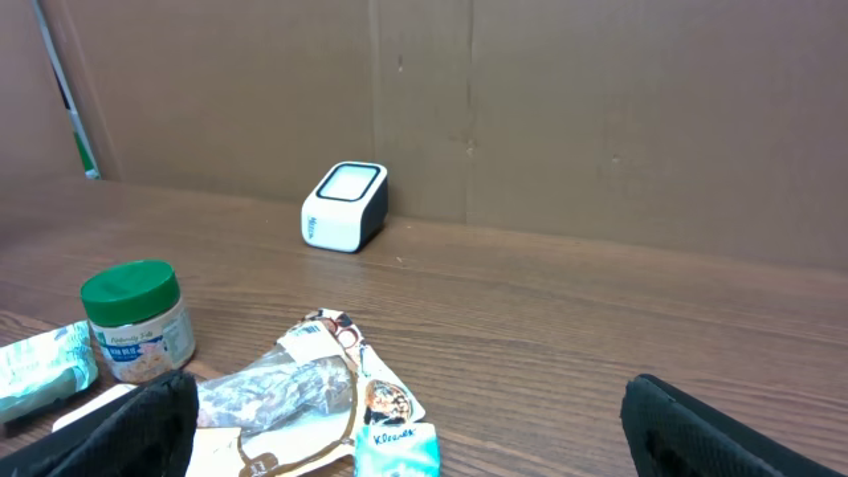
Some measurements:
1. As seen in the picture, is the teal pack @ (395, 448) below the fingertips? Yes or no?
Yes
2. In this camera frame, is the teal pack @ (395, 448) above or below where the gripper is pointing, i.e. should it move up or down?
down
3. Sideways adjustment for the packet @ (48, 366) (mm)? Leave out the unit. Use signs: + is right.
-291
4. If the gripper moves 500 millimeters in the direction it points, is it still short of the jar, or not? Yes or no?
No
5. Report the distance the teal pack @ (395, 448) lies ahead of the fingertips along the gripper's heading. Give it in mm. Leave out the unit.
116
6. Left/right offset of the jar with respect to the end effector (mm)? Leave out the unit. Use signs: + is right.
-223
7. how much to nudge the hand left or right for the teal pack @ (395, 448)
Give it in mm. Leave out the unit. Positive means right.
-16
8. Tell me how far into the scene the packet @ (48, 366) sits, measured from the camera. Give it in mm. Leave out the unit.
332
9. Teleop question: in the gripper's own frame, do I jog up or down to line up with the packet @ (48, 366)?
down
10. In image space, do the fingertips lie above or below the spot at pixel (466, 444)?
Above
